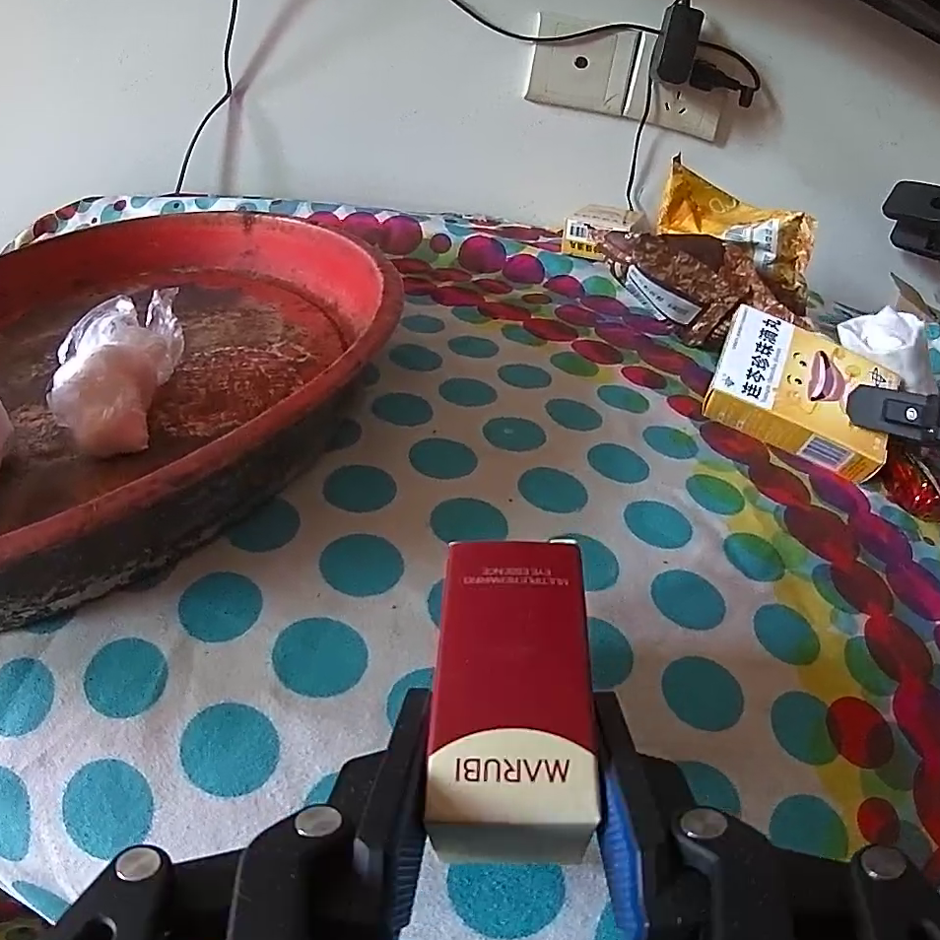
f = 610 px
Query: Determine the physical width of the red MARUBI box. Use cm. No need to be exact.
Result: ~3 cm
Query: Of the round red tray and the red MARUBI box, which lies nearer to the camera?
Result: the red MARUBI box
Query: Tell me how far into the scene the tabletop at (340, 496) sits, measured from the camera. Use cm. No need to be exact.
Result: ~19 cm
